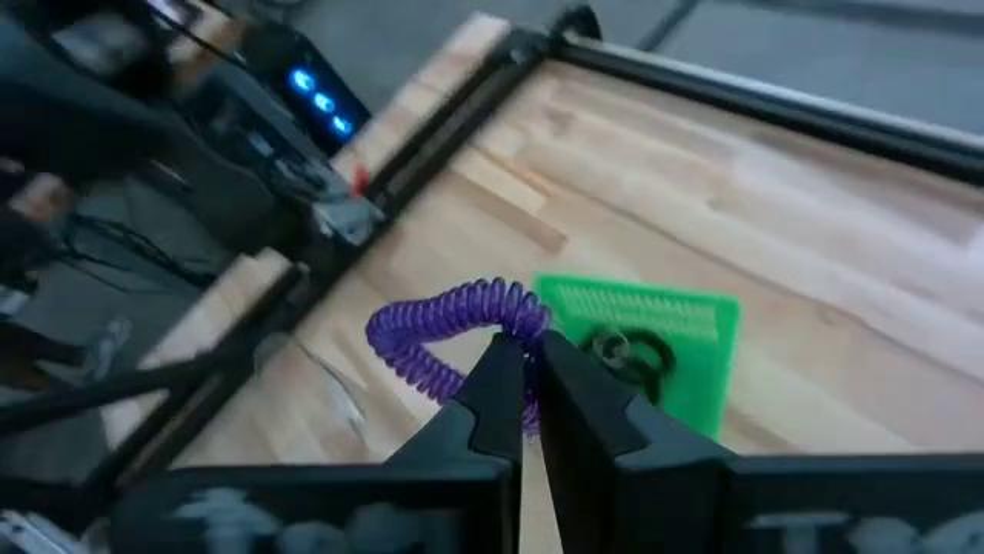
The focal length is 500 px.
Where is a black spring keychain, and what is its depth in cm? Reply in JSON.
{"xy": [609, 343], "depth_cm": 38.7}
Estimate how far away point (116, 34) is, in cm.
18.1
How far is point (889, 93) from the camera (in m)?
1.320
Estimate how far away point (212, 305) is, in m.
0.669
